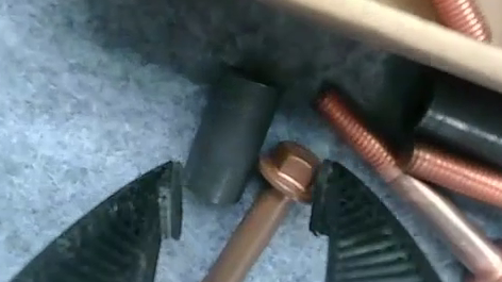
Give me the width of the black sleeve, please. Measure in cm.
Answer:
1.7 centimeters.
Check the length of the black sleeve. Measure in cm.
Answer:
3.9 centimeters.
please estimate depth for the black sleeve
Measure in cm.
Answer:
12.4 centimeters.
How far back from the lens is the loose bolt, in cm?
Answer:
13.3 centimeters.
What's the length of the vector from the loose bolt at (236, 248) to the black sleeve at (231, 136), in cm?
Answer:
3.3 centimeters.
